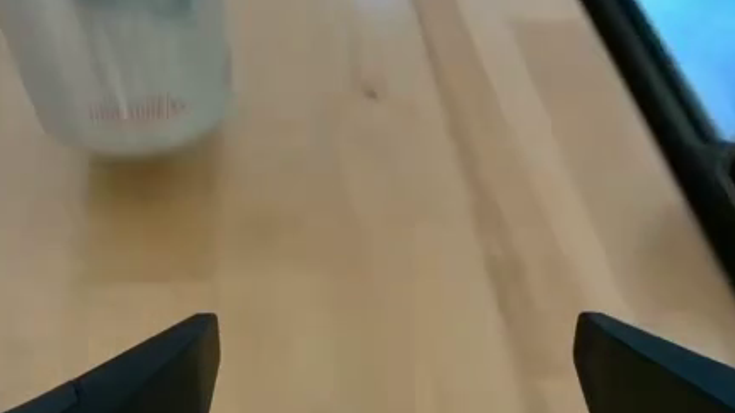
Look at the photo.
(1) State the gripper-frame displacement from the fingertips to the can. (in inches)
Solution: 2.9 in to the left; 2.2 in up; 2.6 in forward
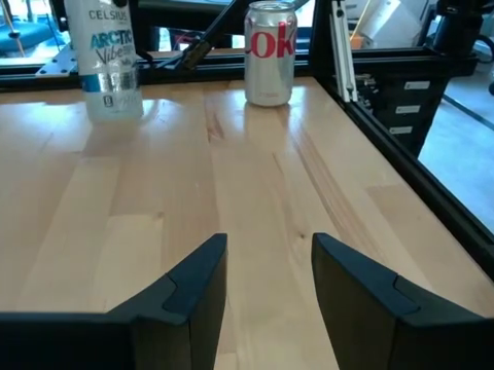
(2) State the gripper-frame displacement from the fingertips to the silver cola can. (in inches)
Solution: 1.2 in to the right; 2.9 in up; 13.4 in forward
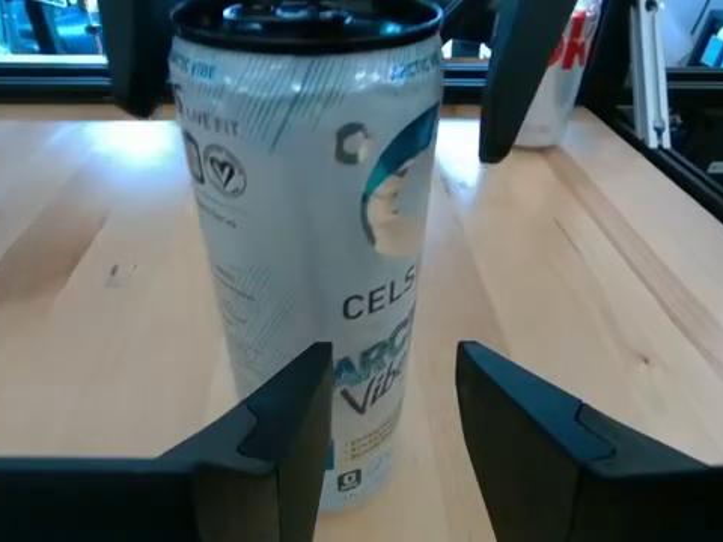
(3) State the gripper-frame displacement from the fingertips to the can at (315, 226). (in inches)
Solution: 0.6 in to the left; 1.2 in up; 0.1 in back
